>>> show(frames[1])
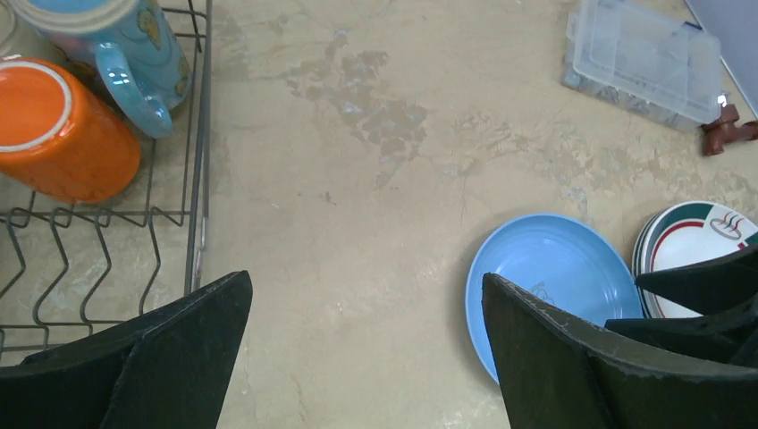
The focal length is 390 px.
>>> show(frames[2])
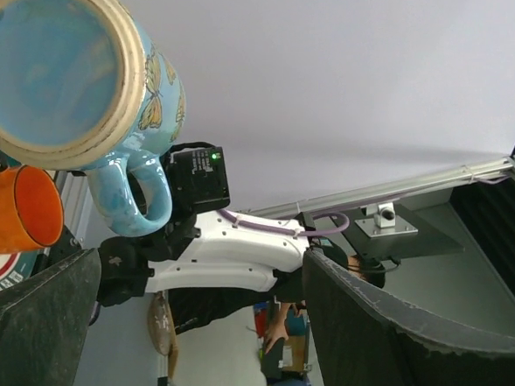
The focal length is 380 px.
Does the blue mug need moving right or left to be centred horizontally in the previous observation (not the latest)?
right
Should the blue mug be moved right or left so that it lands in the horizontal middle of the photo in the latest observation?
right
